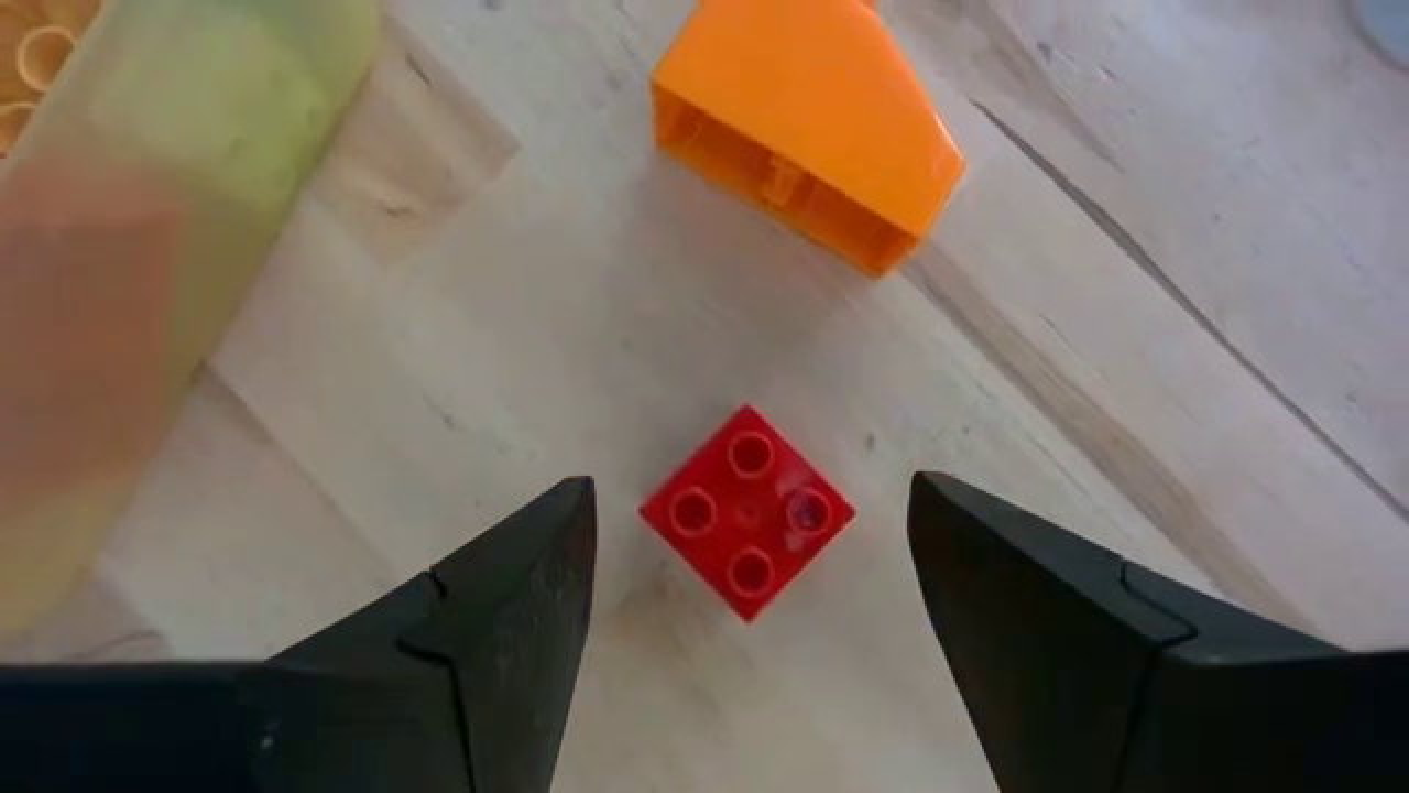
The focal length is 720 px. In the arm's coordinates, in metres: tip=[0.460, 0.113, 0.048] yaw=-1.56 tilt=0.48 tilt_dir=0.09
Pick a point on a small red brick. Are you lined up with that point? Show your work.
Small red brick: at (749, 512)
Where the gripper would land: (762, 506)
Offset right in the picture ≈ -0.003 m
Offset up in the picture ≈ -0.001 m
Picture right, in the arm's axes = (cos(yaw), sin(yaw)) = (cos(-1.56), sin(-1.56)) = (0.011, -1.000)
Picture up, in the arm's axes = (-sin(yaw), cos(yaw)) = (1.000, 0.011)
Move = offset right · picture right + offset up · picture up = -0.003 · (0.011, -1.000) + (-0.001) · (1.000, 0.011) = (-0.001, 0.003) m
Goal = tip + move = (0.460, 0.113) + (-0.001, 0.003) = (0.459, 0.116) m
Distance to move = √((-0.001)² + 0.003²) = 0.003 m
Lined up (within 0.02 m)? 0.003 < 0.02, so yes
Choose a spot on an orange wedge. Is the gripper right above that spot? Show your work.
Orange wedge: at (813, 122)
Where the gripper would land: (762, 506)
Offset right in the picture ≈ 0.010 m
Offset up in the picture ≈ 0.075 m
Picture right, in the arm's axes = (cos(yaw), sin(yaw)) = (cos(-1.56), sin(-1.56)) = (0.011, -1.000)
Picture up, in the arm's axes = (-sin(yaw), cos(yaw)) = (1.000, 0.011)
Move = offset right · picture right + offset up · picture up = 0.010 · (0.011, -1.000) + 0.075 · (1.000, 0.011) = (0.075, -0.009) m
Goal = tip + move = (0.460, 0.113) + (0.075, -0.009) = (0.535, 0.104) m
Distance to move = √(0.075² + (-0.009)²) = 0.076 m
Lined up (within 0.02 m)? 0.076 ≥ 0.02, so no
